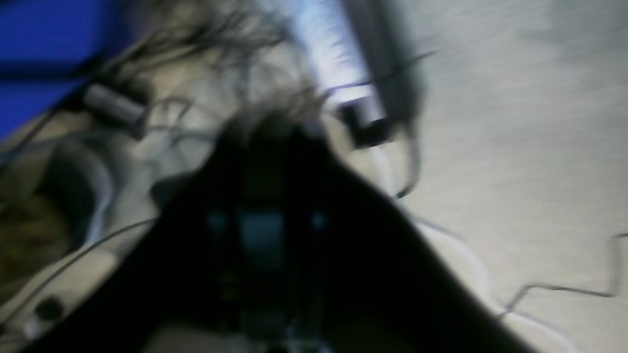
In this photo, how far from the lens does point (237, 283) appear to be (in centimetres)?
9.4

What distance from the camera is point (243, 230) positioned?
0.09m

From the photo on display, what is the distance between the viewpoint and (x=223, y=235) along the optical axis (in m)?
0.09

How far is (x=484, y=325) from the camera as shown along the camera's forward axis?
6.5 centimetres

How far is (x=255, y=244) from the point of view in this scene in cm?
9.0
